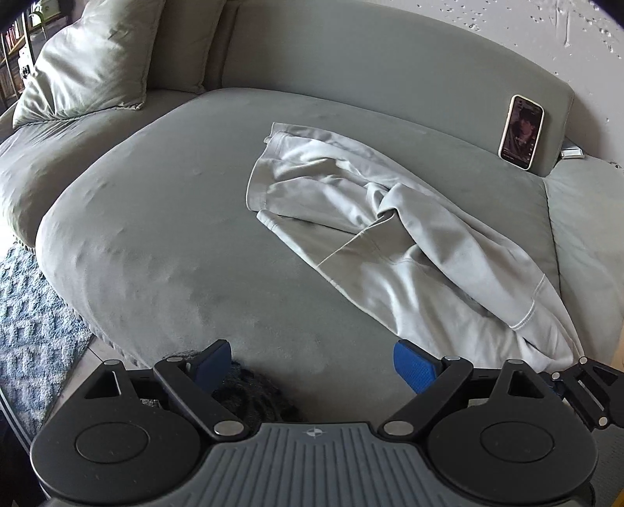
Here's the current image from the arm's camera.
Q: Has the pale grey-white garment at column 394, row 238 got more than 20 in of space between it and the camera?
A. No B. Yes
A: A.
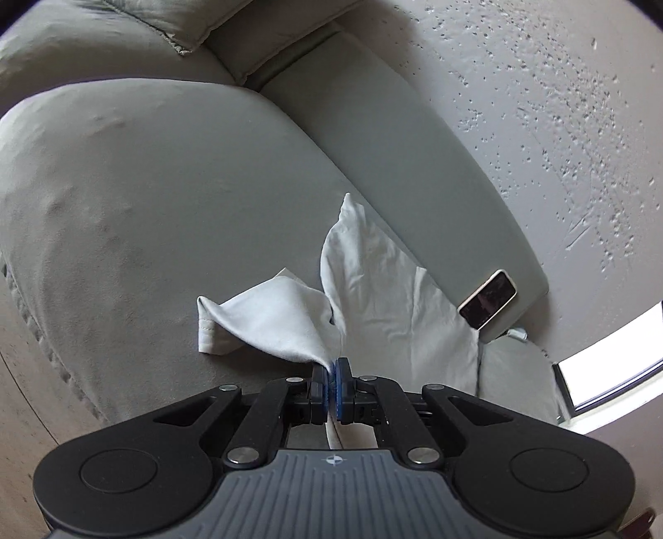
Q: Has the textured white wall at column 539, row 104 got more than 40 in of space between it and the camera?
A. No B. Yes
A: A.
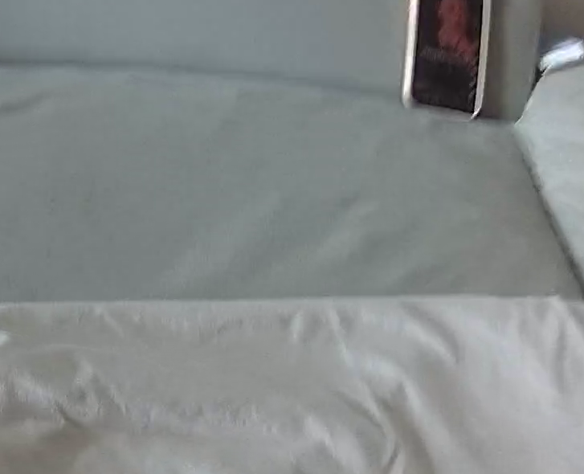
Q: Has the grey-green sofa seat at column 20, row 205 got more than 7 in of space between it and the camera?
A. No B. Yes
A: B.
